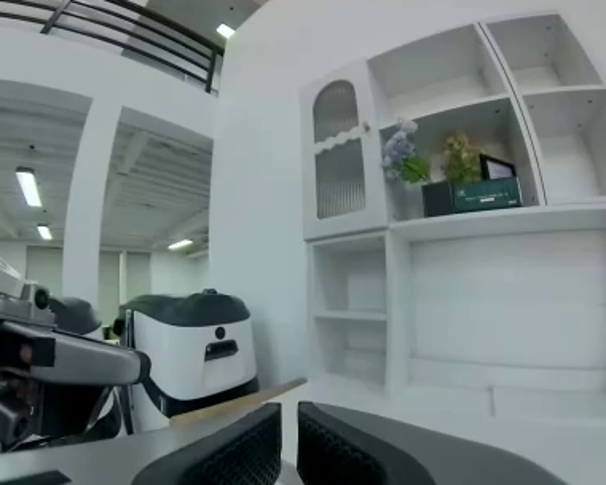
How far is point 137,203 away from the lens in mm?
3378

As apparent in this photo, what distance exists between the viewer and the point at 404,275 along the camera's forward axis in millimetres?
737

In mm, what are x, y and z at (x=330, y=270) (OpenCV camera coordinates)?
(105, 104, 898)

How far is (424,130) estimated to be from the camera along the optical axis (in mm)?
702

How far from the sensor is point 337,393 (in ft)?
2.220

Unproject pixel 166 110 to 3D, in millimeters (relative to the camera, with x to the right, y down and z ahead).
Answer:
(-1038, -1054, 1652)

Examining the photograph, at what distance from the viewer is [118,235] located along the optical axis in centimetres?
469.0

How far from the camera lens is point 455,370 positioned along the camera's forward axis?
0.660 metres

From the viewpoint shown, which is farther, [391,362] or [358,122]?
[358,122]

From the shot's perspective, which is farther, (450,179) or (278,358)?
(278,358)

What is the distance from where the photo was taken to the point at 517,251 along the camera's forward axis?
61.9cm

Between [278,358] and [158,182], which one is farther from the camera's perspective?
[158,182]

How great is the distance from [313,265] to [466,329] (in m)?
0.566

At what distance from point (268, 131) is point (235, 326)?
46.45 inches

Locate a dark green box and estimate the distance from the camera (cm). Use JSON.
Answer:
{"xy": [474, 197], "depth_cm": 53.3}

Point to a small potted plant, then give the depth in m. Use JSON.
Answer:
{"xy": [405, 158], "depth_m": 0.647}

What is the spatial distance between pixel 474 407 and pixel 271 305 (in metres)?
1.021

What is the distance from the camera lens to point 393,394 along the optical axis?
60.4cm

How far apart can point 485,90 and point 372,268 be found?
0.828 meters
